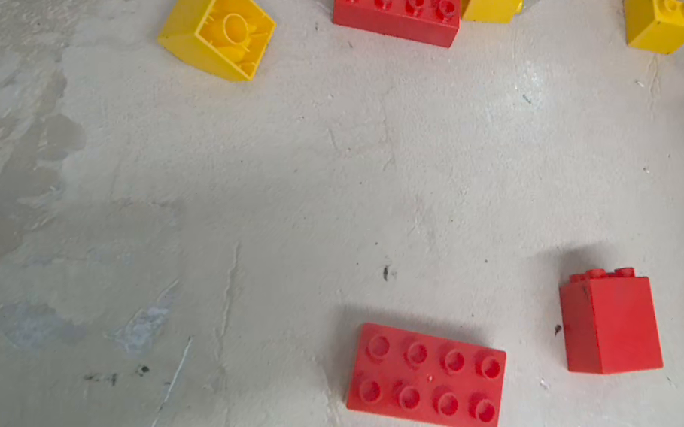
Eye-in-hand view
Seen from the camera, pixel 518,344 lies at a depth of 9.2 in.
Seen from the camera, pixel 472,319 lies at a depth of 9.3 in.
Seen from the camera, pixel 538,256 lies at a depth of 9.6 in.
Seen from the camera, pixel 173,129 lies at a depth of 9.8 in.
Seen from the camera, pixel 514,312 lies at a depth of 9.4 in.
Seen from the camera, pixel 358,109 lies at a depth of 10.1 in.
